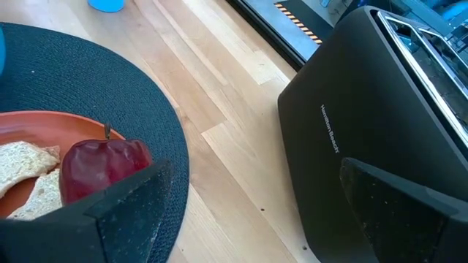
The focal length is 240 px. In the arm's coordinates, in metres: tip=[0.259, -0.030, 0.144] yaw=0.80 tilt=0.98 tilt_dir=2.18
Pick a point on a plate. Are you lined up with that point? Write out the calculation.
Plate: pixel (44, 128)
Where the gripper would land if it went straight down: (200, 235)
Offset right in the picture ≈ -0.159 m
Offset up in the picture ≈ 0.081 m
Picture right, in the arm's axes = (cos(yaw), sin(yaw)) = (cos(0.80), sin(0.80)) = (0.697, 0.717)
Picture up, in the arm's axes = (-sin(yaw), cos(yaw)) = (-0.717, 0.697)
Move = offset right * picture right + offset up * picture up = -0.159 * (0.697, 0.717) + 0.081 * (-0.717, 0.697) = (-0.169, -0.058) m
Goal = tip + move = (0.259, -0.030) + (-0.169, -0.058) = (0.090, -0.088) m
Distance to move = sqrt((-0.169)^2 + (-0.058)^2) = 0.179 m
Lined up (within 0.02 m)? 0.179 >= 0.02, so no
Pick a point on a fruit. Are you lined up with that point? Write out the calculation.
Fruit: pixel (101, 161)
Where the gripper would land if it went straight down: (200, 235)
Offset right in the picture ≈ -0.087 m
Offset up in the picture ≈ 0.032 m
Picture right, in the arm's axes = (cos(yaw), sin(yaw)) = (cos(0.80), sin(0.80)) = (0.697, 0.717)
Picture up, in the arm's axes = (-sin(yaw), cos(yaw)) = (-0.717, 0.697)
Move = offset right * picture right + offset up * picture up = -0.087 * (0.697, 0.717) + 0.032 * (-0.717, 0.697) = (-0.084, -0.040) m
Goal = tip + move = (0.259, -0.030) + (-0.084, -0.040) = (0.175, -0.070) m
Distance to move = sqrt((-0.084)^2 + (-0.040)^2) = 0.093 m
Lined up (within 0.02 m)? 0.093 >= 0.02, so no
